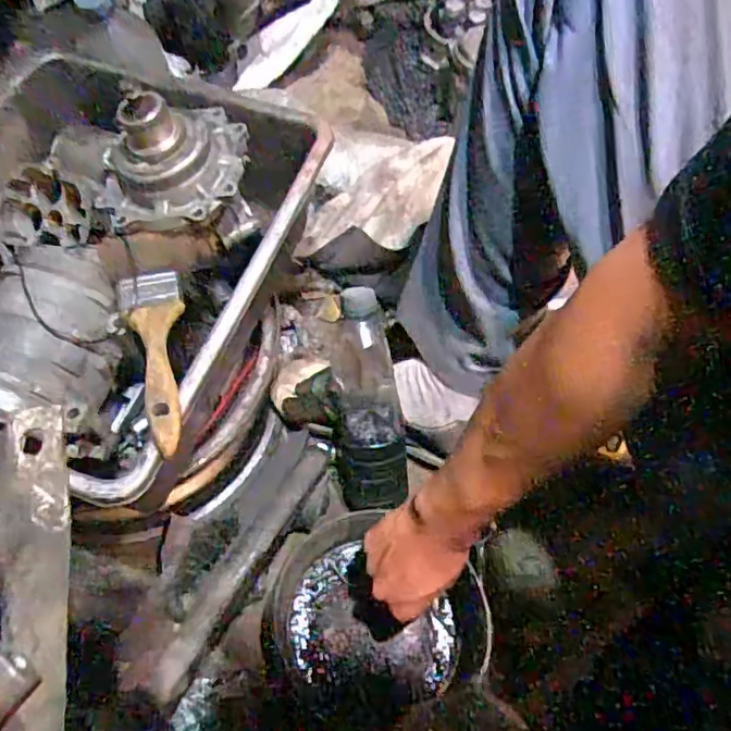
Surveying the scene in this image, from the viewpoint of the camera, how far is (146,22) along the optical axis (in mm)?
869

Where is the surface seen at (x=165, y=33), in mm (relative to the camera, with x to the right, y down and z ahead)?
(-284, -470, 893)

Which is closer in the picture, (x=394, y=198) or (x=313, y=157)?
(x=313, y=157)

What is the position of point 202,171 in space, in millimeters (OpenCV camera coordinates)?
(-129, -154, 497)

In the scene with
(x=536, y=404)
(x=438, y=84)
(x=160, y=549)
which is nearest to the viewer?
(x=536, y=404)

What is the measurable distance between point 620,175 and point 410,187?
1.301ft

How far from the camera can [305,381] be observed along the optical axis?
0.724 metres

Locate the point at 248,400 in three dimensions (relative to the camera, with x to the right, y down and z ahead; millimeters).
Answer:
(-109, 33, 576)

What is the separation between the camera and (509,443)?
0.419m

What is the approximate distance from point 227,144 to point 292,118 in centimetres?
8.6

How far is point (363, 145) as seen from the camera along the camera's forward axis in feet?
2.852

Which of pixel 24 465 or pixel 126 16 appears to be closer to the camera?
pixel 24 465

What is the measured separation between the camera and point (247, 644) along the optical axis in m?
0.592

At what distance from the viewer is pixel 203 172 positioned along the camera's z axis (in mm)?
497

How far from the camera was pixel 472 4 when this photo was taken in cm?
100.3

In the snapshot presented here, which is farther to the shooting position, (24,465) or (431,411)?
(431,411)

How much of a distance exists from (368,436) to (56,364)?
0.296 meters

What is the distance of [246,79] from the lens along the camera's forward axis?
3.276 feet

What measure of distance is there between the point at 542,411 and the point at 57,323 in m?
0.345

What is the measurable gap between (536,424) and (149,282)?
11.74 inches

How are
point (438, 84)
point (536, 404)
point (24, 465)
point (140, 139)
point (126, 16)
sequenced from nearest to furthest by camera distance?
point (24, 465), point (536, 404), point (140, 139), point (126, 16), point (438, 84)

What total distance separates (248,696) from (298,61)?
89.0cm

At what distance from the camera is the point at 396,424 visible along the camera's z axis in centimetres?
61.5
